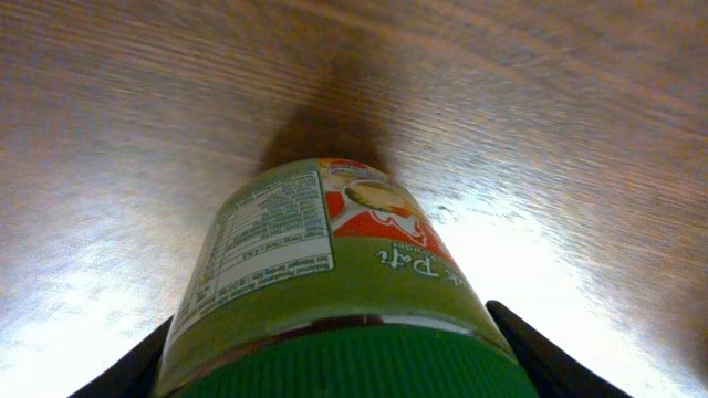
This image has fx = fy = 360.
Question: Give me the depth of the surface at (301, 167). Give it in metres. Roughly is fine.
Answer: 0.09

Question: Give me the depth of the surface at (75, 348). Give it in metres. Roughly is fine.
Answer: 0.15

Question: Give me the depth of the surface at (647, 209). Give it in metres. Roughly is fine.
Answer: 0.13

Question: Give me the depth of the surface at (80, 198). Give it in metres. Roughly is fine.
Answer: 0.11

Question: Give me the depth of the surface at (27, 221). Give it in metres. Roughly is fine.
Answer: 0.11

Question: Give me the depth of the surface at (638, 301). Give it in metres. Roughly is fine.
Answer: 0.16

